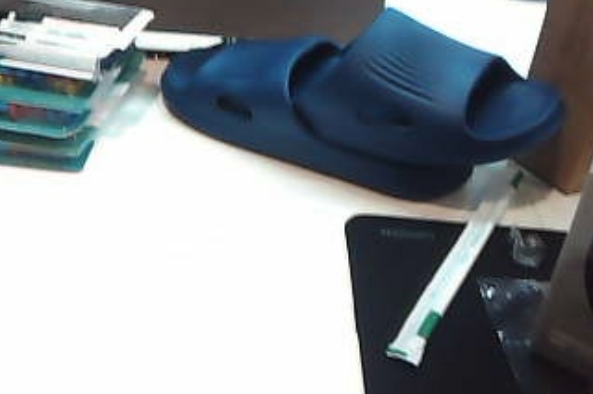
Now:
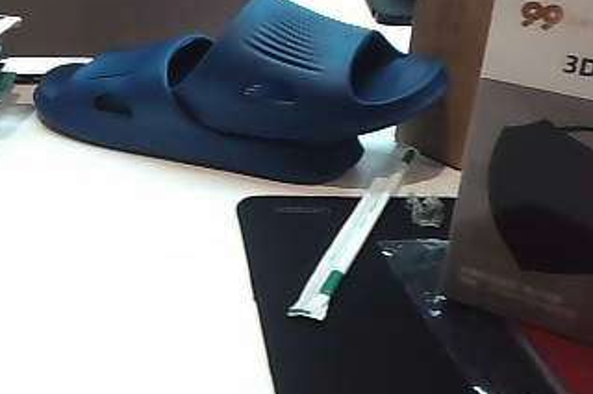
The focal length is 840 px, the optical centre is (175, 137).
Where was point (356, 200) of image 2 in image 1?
[460, 228]
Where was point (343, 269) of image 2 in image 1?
[441, 309]
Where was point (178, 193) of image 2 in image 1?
[291, 202]
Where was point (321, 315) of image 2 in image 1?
[416, 359]
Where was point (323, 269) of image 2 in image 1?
[422, 307]
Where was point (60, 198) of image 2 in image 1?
[183, 200]
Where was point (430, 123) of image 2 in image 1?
[543, 145]
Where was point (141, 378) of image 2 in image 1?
out of view
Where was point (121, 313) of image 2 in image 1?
[235, 333]
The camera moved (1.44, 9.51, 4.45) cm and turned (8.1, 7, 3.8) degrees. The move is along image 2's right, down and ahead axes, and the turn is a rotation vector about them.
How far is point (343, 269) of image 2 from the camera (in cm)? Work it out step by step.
Same point in image 1: (441, 309)
Lens distortion: small
Without the rotation = (441, 309) rotated by (-8.1, -7, -3.8) degrees = (354, 415)
Disparity in y = 415 - 269 = 146 px
Pixels from centre = 415 - 137 = 278 px
Depth = (focal length * move down - pixels from centre * move ahead) / disparity = (840 * 9.51 - 278 * 4.45) / 146 = (7988.4 - 1237.1) / 146 = 6751.3 / 146 = 46.2 cm
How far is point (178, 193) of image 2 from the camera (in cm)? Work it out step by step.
Same point in image 1: (291, 202)
Lens distortion: small
Without the rotation = (291, 202) rotated by (-8.1, -7, -3.8) degrees = (197, 318)
Disparity in y = 318 - 193 = 125 px
Pixels from centre = 318 - 137 = 181 px
Depth = (focal length * move down - pixels from centre * move ahead) / disparity = (840 * 9.51 - 181 * 4.45) / 125 = (7988.4 - 805.45) / 125 = 7182.95 / 125 = 57.5 cm
